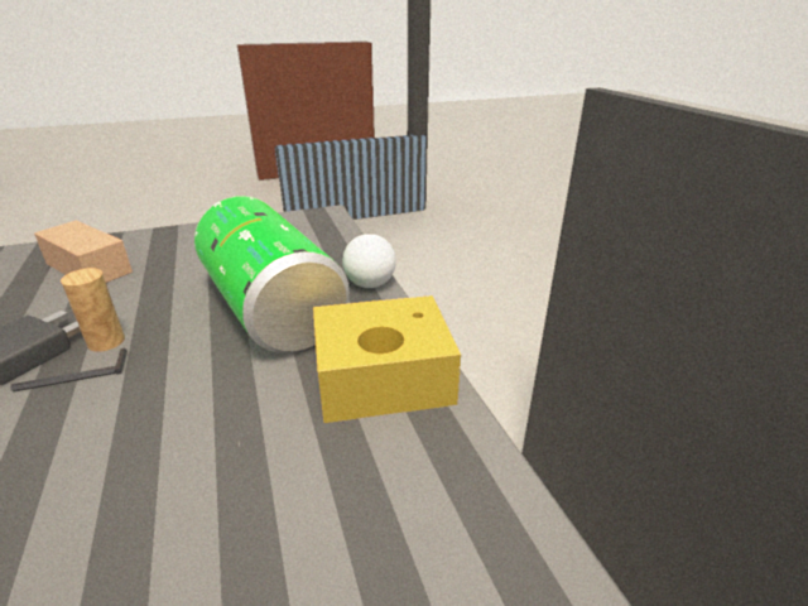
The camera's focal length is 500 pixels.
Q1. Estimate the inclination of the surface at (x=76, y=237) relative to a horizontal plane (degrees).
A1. 0

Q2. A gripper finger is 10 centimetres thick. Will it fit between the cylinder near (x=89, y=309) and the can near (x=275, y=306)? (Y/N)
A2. N

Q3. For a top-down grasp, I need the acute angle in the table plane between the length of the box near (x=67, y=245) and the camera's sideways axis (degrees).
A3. 35

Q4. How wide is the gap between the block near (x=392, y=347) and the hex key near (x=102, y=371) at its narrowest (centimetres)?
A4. 11

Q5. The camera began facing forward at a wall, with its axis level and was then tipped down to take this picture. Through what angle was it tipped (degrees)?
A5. 31

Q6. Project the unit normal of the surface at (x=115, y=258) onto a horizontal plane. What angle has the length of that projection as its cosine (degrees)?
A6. 0

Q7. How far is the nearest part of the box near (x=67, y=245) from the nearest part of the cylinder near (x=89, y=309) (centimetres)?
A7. 7

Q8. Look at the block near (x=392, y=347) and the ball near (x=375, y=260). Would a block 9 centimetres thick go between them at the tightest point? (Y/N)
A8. N

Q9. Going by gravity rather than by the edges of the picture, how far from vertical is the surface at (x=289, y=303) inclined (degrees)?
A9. 0

